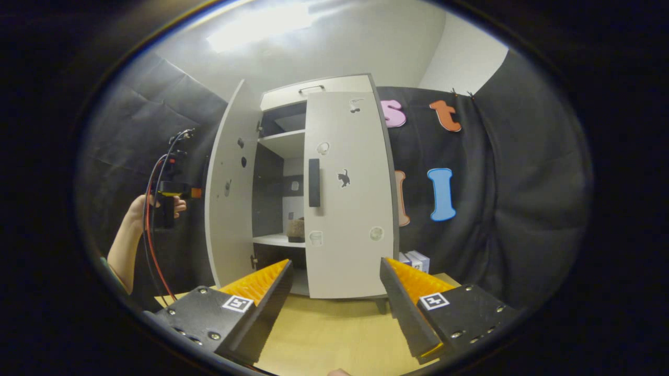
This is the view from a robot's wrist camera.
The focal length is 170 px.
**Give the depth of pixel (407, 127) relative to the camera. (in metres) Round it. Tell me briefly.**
The camera is 0.82 m from pixel (407, 127).

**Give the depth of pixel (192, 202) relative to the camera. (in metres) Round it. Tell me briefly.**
The camera is 0.58 m from pixel (192, 202).

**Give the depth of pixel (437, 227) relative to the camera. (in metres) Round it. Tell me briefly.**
The camera is 0.76 m from pixel (437, 227).

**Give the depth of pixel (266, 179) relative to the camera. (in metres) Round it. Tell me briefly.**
The camera is 0.71 m from pixel (266, 179).

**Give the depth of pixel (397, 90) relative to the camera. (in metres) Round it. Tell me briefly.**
The camera is 0.86 m from pixel (397, 90).

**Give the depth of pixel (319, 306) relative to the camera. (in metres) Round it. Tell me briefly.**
The camera is 0.51 m from pixel (319, 306).

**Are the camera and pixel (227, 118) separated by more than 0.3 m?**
Yes

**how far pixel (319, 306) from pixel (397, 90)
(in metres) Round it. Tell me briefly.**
About 1.40 m apart.

